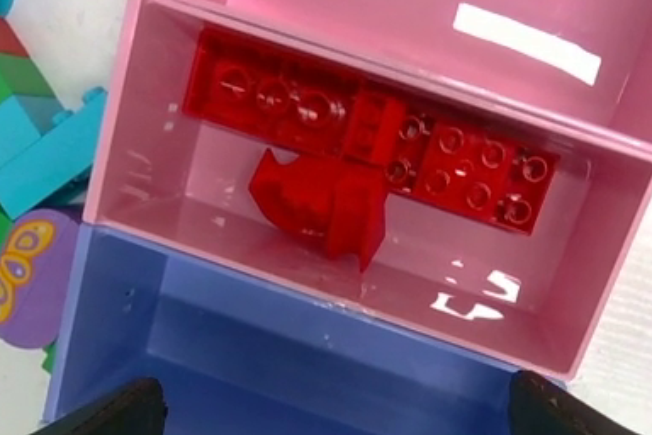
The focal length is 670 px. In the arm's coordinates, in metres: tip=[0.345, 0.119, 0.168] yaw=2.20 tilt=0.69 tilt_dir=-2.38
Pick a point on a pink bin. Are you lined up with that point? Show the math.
Pink bin: pixel (545, 12)
Going straight down, the gripper lands at: (367, 321)
Gap right in the image ≈ 0.062 m
Gap up in the image ≈ 0.106 m
Image right, in the arm's axes = (cos(yaw), sin(yaw)) = (cos(2.20), sin(2.20)) = (-0.589, 0.808)
Image up, in the arm's axes = (-sin(yaw), cos(yaw)) = (-0.808, -0.589)
Move = gap right × image right + gap up × image up = 0.062 × (-0.589, 0.808) + 0.106 × (-0.808, -0.589) = (-0.122, -0.012) m
Target = tip + move = (0.345, 0.119) + (-0.122, -0.012) = (0.223, 0.107) m
Length of the move = √((-0.122)² + (-0.012)²) = 0.123 m
Lined up (within 0.02 m)? 0.123 ≥ 0.02, so no
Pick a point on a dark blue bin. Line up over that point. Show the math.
Dark blue bin: pixel (352, 417)
Going straight down, the gripper lands at: (367, 321)
Gap right in the image ≈ -0.016 m
Gap up in the image ≈ -0.059 m
Image right, in the arm's axes = (cos(yaw), sin(yaw)) = (cos(2.20), sin(2.20)) = (-0.589, 0.808)
Image up, in the arm's axes = (-sin(yaw), cos(yaw)) = (-0.808, -0.589)
Move = gap right × image right + gap up × image up = -0.016 × (-0.589, 0.808) + (-0.059) × (-0.808, -0.589) = (0.057, 0.022) m
Target = tip + move = (0.345, 0.119) + (0.057, 0.022) = (0.402, 0.141) m
Length of the move = √(0.057² + 0.022²) = 0.061 m
Lined up before moving (within 0.02 m)? 0.061 ≥ 0.02, so no
